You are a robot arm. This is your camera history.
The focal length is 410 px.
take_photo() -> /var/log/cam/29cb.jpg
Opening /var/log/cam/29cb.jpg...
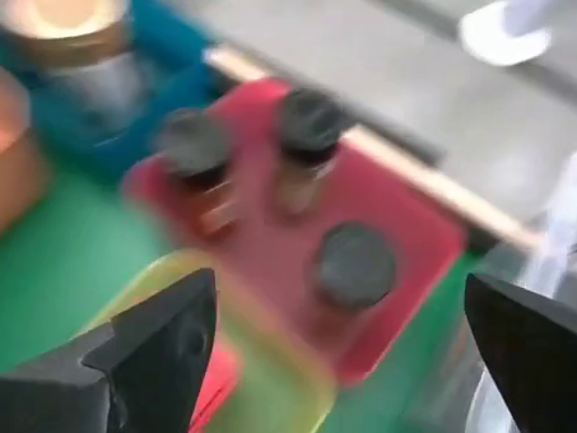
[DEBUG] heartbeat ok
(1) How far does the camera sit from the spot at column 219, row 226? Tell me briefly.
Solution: It's about 28.9 centimeters away.
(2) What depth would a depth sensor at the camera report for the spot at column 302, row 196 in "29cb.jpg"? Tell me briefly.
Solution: Estimated at 29.1 centimeters.
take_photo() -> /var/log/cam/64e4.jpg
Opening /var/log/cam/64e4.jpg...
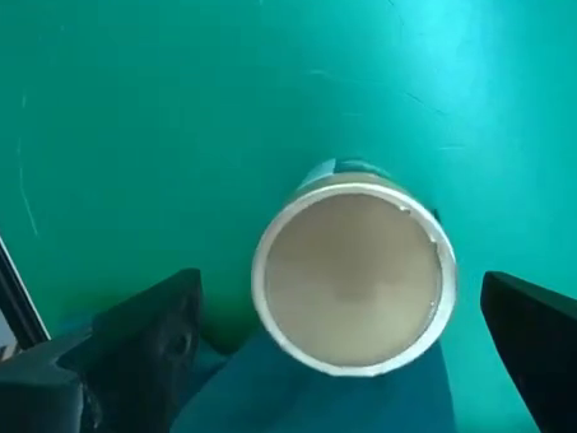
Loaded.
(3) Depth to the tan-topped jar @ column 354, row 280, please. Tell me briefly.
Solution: Close to 11.6 centimeters.
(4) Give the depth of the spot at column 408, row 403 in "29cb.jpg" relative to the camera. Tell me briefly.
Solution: 28.2 centimeters.
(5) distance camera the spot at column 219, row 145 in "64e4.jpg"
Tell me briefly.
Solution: Somewhere near 22.4 centimeters.
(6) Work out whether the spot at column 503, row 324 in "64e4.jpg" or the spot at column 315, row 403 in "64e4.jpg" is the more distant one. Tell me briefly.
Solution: The spot at column 315, row 403 in "64e4.jpg" is deeper.
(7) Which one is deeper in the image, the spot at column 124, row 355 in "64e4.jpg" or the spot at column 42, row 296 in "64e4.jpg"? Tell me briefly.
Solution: I think the spot at column 42, row 296 in "64e4.jpg".
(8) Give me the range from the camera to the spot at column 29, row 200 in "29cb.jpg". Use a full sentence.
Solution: The camera is 30.7 centimeters from the spot at column 29, row 200 in "29cb.jpg".
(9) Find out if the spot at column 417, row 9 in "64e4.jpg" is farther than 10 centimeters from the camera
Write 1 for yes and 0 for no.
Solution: 1
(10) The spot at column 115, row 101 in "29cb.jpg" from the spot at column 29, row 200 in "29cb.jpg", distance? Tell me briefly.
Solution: Looks like 9.6 centimeters.
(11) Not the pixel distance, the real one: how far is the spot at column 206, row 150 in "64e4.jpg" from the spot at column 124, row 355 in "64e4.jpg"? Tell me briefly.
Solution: Around 16.8 centimeters, point to point.
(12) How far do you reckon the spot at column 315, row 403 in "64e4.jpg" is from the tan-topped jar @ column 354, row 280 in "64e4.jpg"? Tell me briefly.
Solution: 11.3 centimeters
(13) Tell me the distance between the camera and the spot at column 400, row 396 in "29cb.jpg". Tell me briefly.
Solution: Estimated at 28.4 centimeters.
